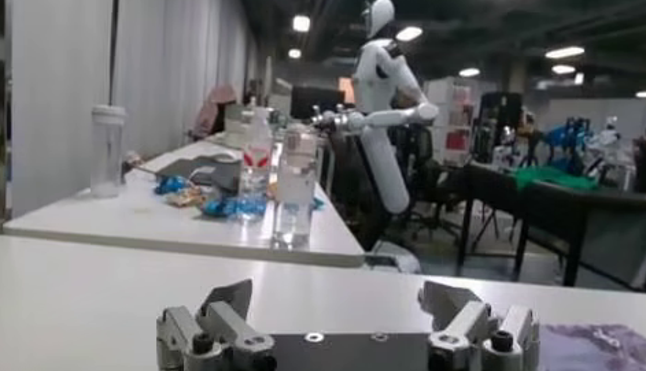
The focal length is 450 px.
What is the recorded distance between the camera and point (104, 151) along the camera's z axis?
0.944 m

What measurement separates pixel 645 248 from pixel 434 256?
4.323 feet

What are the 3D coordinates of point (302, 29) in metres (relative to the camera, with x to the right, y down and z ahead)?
(-0.257, -1.925, 5.524)

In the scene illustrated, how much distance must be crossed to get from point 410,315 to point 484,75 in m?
5.753

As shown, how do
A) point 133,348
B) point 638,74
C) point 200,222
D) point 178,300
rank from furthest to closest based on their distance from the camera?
point 638,74
point 200,222
point 178,300
point 133,348

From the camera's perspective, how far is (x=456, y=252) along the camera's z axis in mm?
3352

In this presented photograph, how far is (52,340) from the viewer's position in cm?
40.6

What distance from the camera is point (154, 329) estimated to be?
44.5 centimetres

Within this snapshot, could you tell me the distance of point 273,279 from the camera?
0.601 meters

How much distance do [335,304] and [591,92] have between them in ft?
19.459

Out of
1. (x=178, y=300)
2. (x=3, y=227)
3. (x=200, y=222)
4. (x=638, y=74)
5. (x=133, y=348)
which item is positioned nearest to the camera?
(x=133, y=348)

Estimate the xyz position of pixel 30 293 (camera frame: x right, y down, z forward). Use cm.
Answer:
(-32.2, 11.9, 48.6)

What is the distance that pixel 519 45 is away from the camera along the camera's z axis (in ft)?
18.340

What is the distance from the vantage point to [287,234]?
769mm

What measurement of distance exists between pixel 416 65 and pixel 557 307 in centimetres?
566.5

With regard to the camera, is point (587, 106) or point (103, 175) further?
point (587, 106)

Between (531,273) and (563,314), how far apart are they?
2.683 meters

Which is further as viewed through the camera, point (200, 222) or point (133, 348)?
point (200, 222)

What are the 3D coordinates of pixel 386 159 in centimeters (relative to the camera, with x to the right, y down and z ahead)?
(30.3, -12.6, 218.6)

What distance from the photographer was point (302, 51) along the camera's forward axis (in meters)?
5.555

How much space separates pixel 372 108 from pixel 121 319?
1.866 metres

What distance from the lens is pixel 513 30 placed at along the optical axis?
558.3 centimetres
